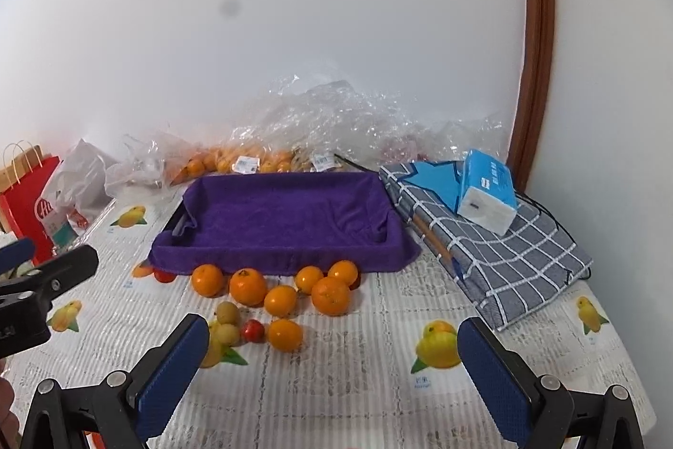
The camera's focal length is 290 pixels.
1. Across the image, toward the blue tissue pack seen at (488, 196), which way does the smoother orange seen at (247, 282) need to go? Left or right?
Right
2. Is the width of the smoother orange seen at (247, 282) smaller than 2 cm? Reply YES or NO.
NO
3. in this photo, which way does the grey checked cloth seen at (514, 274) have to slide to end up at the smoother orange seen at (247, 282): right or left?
Left
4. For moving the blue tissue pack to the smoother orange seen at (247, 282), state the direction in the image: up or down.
Down
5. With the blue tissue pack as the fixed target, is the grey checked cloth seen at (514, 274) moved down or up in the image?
Up
